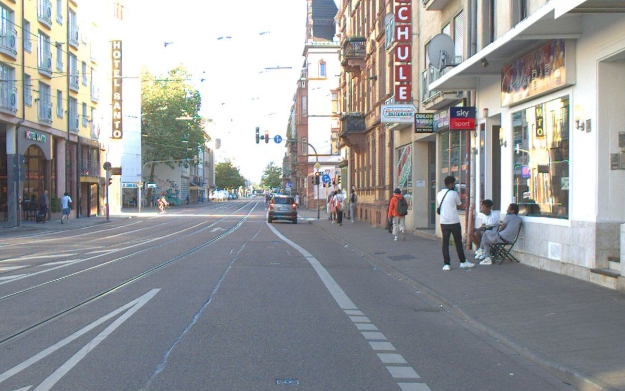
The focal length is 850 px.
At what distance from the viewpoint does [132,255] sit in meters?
21.9

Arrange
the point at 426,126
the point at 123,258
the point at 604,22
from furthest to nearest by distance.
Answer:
the point at 426,126 → the point at 123,258 → the point at 604,22

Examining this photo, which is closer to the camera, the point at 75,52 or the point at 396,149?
the point at 396,149

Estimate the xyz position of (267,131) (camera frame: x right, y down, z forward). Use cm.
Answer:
(-309, -419, 5881)

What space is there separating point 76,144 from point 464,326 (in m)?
49.4

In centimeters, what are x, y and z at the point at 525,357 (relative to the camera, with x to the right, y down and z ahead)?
(218, 159, 873)

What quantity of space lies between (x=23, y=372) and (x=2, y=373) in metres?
0.19

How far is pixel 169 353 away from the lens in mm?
8361

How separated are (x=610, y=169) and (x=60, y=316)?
8.70 m

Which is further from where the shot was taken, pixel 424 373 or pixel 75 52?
pixel 75 52

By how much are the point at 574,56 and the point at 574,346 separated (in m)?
6.98

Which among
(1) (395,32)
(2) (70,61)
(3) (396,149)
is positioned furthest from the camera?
(2) (70,61)

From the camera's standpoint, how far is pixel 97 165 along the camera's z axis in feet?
199

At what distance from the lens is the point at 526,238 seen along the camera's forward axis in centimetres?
1742

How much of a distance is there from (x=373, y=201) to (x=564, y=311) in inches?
1227

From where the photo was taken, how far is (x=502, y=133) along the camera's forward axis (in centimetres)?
1872

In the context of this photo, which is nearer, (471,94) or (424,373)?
(424,373)

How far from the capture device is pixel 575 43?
1452 centimetres

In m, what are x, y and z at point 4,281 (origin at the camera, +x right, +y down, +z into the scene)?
(-5.61, 1.49, 15.26)

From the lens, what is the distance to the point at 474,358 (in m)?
8.49

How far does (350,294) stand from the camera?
46.0ft

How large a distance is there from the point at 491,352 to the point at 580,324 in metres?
1.60

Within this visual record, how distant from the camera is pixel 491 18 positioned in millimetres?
20837
